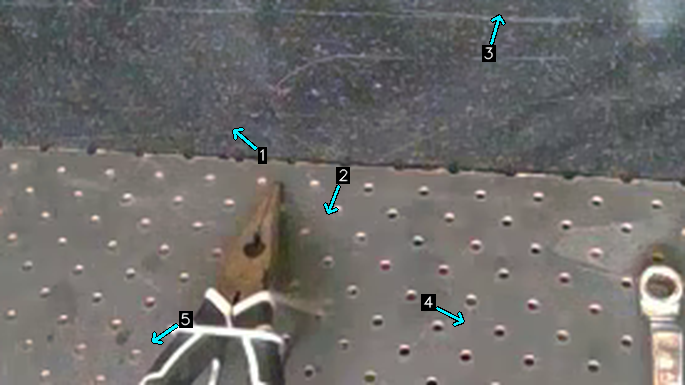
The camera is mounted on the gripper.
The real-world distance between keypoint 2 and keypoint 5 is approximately 10cm.
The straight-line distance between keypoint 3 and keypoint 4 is 12cm.
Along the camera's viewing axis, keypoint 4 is 33cm out.
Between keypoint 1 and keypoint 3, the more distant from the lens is keypoint 1.
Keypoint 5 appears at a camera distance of 35cm.
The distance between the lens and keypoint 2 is 37cm.
